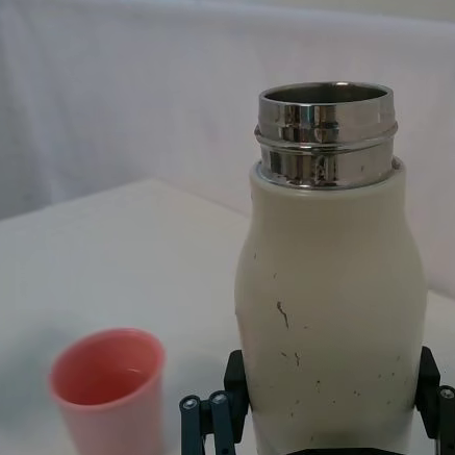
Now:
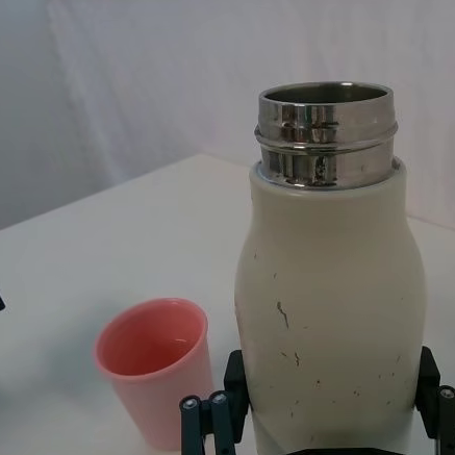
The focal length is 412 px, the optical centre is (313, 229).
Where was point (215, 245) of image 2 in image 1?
[164, 274]
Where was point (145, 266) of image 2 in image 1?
[90, 292]
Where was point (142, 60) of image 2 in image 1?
[99, 84]
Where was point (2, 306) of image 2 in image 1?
out of view
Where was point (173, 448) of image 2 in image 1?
out of view
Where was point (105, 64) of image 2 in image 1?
[58, 81]
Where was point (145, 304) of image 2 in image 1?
[101, 334]
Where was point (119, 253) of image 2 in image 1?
[62, 278]
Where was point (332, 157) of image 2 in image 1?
moved
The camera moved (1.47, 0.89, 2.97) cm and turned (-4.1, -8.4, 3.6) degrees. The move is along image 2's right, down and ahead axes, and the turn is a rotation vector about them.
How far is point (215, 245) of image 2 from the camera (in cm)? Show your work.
In image 1: (164, 274)
Lens distortion: small
Corrected for the turn = (164, 274) rotated by (4.1, 8.4, -3.6) degrees = (232, 250)
Parallax in x = 232 - 215 = 17 px
Pixels from centre = 232 - 313 = -81 px
Depth = (focal length * move right - pixels from centre * move ahead) / parallax = (412 * 1.47 - (-81) * 2.97) / 17 = (605.64 - (-240.57)) / 17 = 846.21 / 17 = 49.8 cm
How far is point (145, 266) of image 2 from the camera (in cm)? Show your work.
In image 1: (90, 292)
Lens distortion: small
Corrected for the turn = (90, 292) rotated by (4.1, 8.4, -3.6) degrees = (167, 270)
Parallax in x = 167 - 145 = 22 px
Pixels from centre = 167 - 313 = -146 px
Depth = (focal length * move right - pixels from centre * move ahead) / parallax = (412 * 1.47 - (-146) * 2.97) / 22 = (605.64 - (-433.62)) / 22 = 1039.26 / 22 = 47.2 cm
